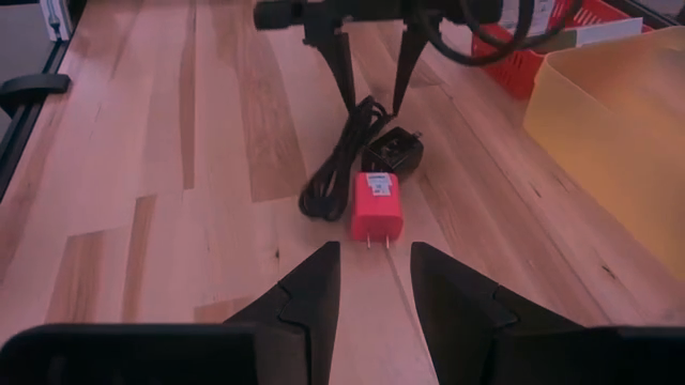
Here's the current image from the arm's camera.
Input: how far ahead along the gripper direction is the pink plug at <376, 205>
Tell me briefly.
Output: Something like 5 inches.
